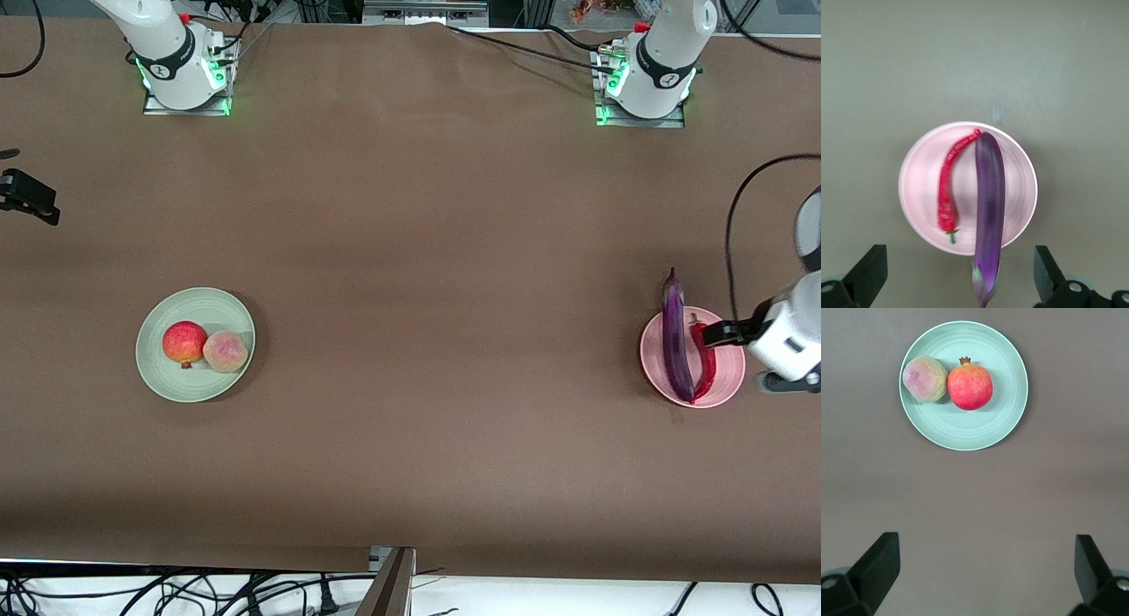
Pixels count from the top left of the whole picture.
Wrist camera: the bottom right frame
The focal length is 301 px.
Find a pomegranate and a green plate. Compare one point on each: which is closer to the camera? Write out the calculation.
Pomegranate: at (970, 387), depth ≈ 47.5 cm
Green plate: at (992, 418), depth ≈ 55.2 cm
Depths: 47.5 < 55.2
Answer: pomegranate
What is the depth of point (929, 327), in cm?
53.0
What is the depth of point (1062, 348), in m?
0.534
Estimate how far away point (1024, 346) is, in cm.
53.5
